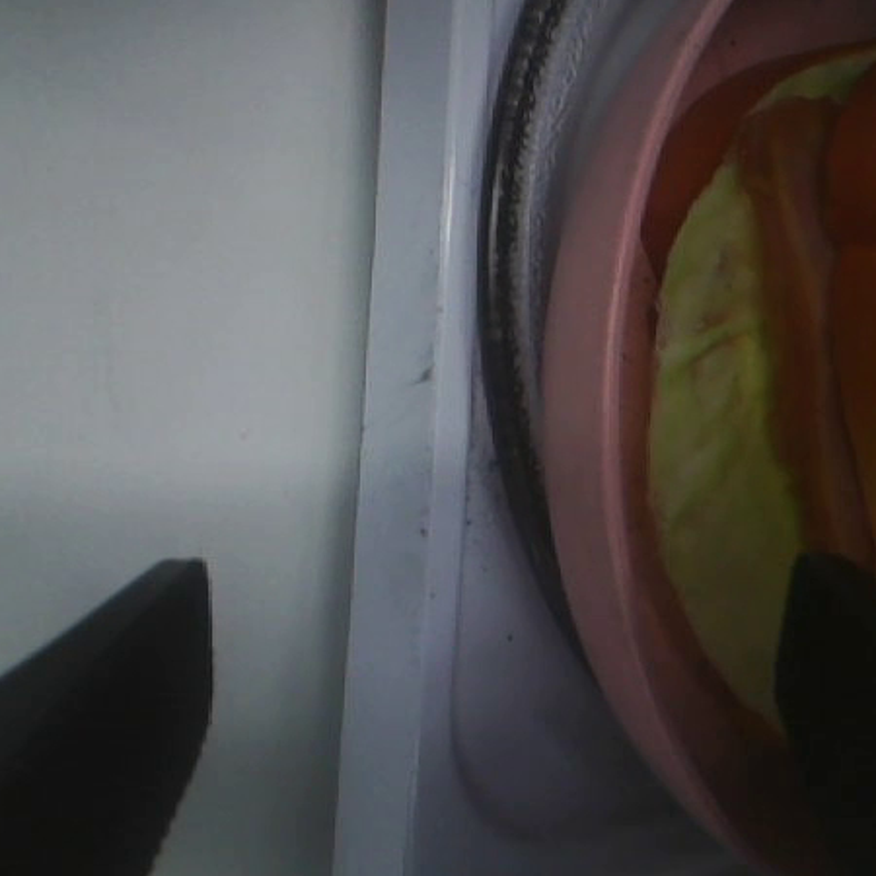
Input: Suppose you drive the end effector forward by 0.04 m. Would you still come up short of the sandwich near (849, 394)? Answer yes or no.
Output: Yes
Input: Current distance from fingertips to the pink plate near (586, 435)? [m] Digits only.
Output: 0.040
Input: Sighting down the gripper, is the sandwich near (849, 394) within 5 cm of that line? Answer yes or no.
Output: No
